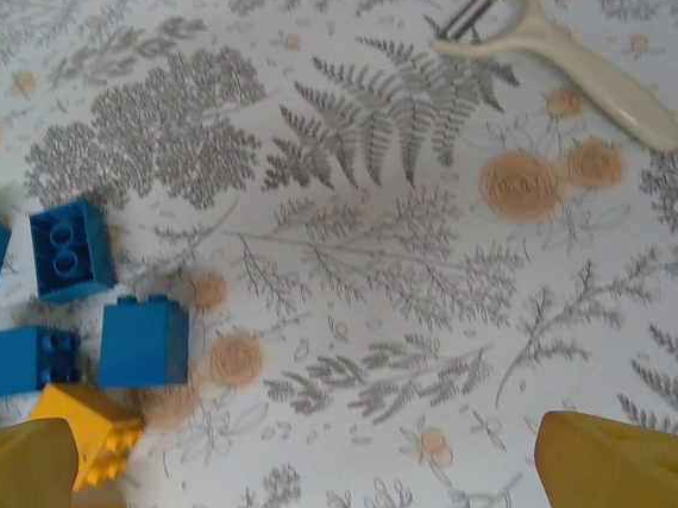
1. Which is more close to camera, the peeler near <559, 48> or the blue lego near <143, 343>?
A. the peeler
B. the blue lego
B
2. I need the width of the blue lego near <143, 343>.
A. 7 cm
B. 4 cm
B
